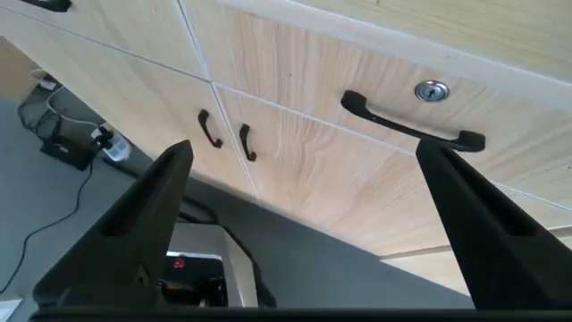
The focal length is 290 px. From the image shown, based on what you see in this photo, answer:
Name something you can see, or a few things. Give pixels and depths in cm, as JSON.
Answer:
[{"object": "round lock", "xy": [432, 91], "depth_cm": 23.2}, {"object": "long drawer handle", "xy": [394, 123], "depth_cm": 26.7}]

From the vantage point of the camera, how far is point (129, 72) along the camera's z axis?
1.386 ft

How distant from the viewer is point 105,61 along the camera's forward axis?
1.361ft

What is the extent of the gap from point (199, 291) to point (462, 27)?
896 millimetres

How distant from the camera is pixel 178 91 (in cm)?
41.4

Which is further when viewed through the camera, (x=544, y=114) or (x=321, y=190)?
(x=321, y=190)

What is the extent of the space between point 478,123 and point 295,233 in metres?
0.86

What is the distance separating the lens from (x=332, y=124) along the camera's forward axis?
13.21 inches

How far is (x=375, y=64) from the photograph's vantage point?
22.7 cm

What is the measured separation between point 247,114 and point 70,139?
106.2 centimetres

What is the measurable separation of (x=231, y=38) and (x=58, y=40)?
0.32 m

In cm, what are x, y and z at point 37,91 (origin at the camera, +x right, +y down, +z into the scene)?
(-102.3, -28.4, 120.4)

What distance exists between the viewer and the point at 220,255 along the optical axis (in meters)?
0.86

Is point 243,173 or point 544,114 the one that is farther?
point 243,173

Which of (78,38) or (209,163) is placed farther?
(209,163)

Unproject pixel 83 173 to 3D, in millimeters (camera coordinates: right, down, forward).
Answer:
(-749, 51, 1086)

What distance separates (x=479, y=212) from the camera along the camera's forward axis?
8.4cm

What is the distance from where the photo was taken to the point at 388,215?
58.0 centimetres
